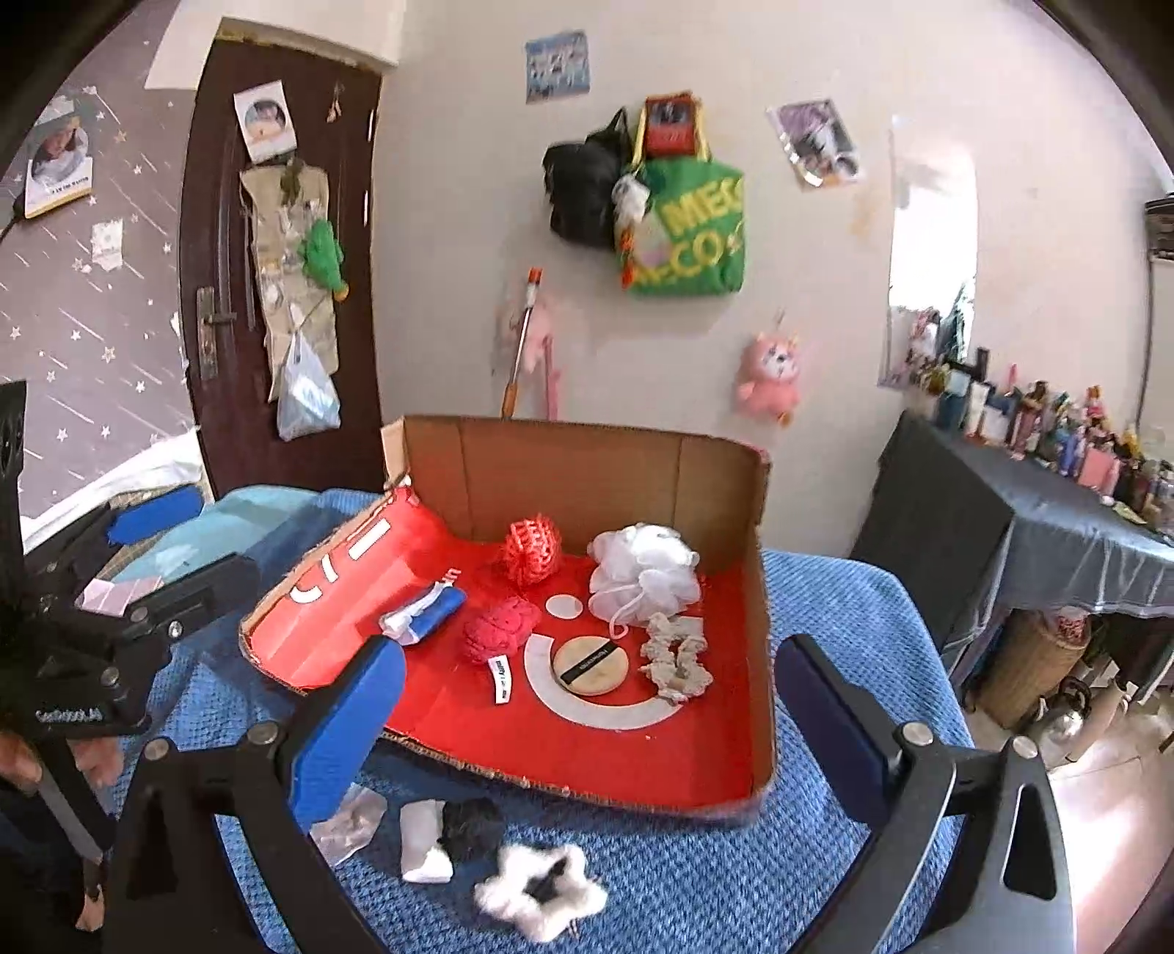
pos of the black pom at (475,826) relative to cam, x right, y down, z forward, in m
(-0.057, 0.160, 0.182)

where is the red yarn ball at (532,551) relative to the camera? answer as x, y, z in m, using x right, y down, z forward.
(-0.046, 0.034, 0.369)

